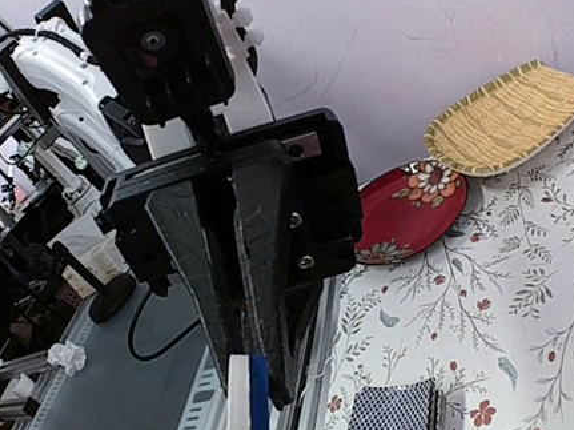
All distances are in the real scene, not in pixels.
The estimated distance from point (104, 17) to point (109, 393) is 0.578 m.
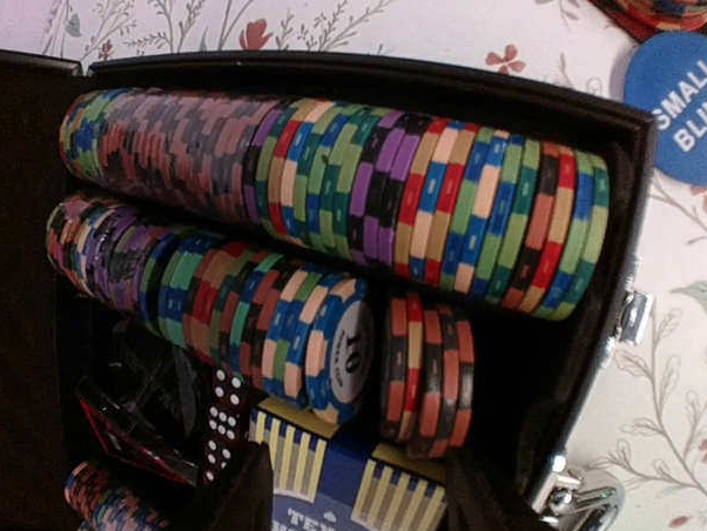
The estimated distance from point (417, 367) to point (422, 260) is 0.023 m.
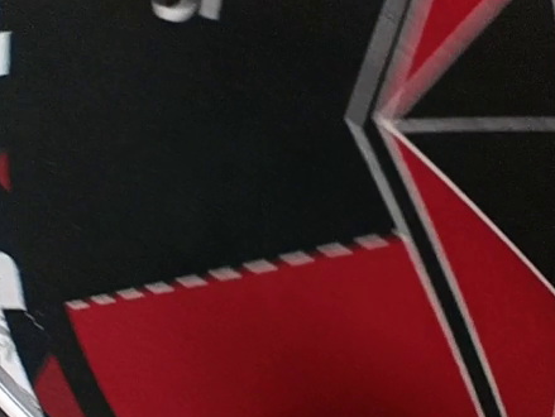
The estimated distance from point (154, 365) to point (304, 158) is 0.057 m.
